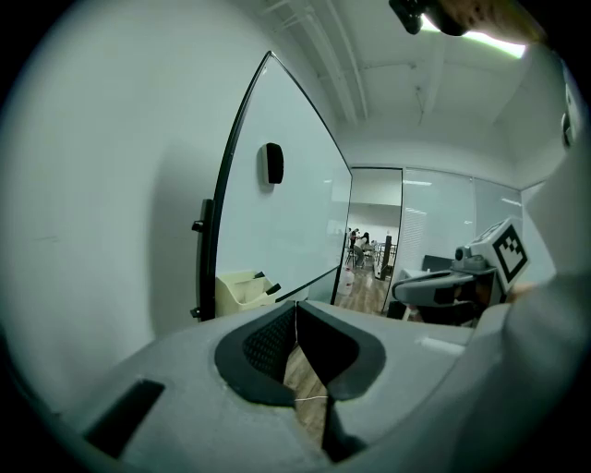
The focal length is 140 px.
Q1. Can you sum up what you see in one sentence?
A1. I see a bright white room with a whiteboard beside a doorway, seen past the dark-tipped jaws of a grey gripper.

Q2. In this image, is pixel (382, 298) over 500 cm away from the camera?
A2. no

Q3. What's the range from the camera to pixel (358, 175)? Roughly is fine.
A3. 243 cm

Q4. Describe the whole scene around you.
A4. I'm in a white-walled room with a large black-framed whiteboard and exposed pipes or beams on the ceiling. Through an opening beyond the board, people can be seen in another area with a wood-look floor. On the right there is some grey and black equipment with a black-and-white square marker, and my gripper's jaws are in the foreground.

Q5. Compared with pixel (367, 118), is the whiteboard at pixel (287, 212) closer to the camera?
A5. yes

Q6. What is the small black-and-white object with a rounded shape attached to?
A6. It is on the surface of the whiteboard.

